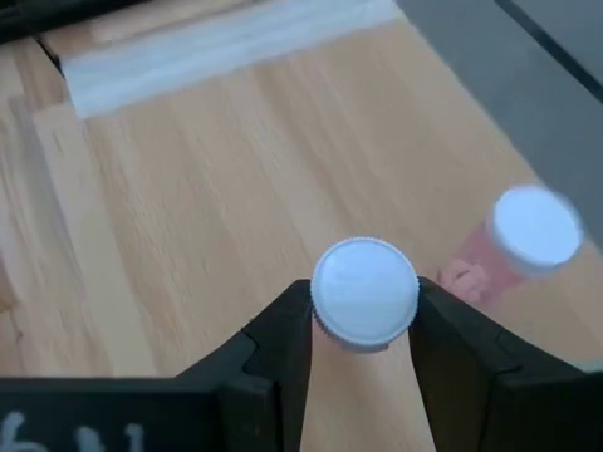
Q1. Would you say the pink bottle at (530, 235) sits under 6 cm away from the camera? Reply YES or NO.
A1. NO

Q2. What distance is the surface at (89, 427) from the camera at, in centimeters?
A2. 4 cm

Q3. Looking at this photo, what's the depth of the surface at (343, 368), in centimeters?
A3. 16 cm

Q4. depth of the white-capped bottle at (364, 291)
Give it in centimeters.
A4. 9 cm

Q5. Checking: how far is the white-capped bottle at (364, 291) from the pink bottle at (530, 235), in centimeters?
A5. 6 cm

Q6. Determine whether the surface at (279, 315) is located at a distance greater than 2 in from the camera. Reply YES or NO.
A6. YES

